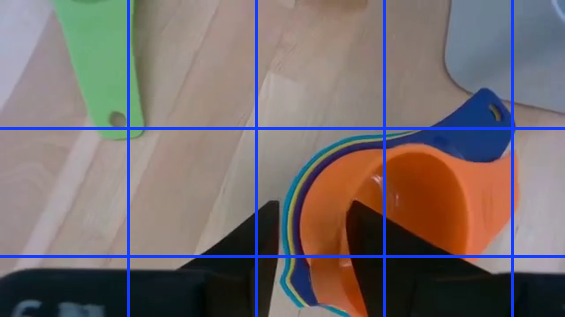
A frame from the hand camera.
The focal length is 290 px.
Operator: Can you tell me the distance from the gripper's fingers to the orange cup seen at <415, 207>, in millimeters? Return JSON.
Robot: {"value_mm": 55}
